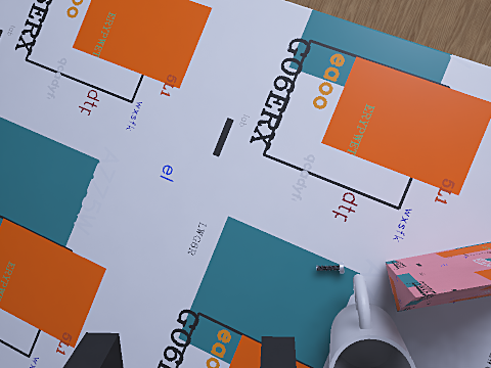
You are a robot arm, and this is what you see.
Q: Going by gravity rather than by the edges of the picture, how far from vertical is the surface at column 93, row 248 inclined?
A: 90 deg
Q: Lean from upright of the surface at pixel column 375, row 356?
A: 90 deg
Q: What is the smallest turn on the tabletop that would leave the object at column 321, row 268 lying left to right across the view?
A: 3 deg
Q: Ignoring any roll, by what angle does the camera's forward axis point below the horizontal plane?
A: 77 deg
